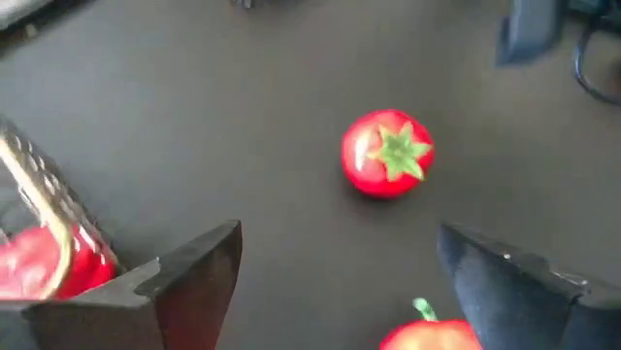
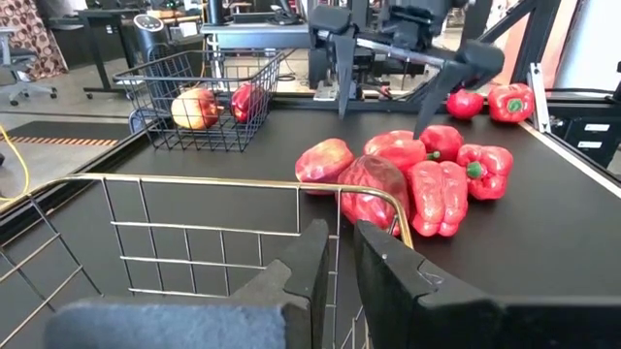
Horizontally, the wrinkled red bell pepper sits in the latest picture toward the right.
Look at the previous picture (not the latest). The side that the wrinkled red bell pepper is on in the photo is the left.
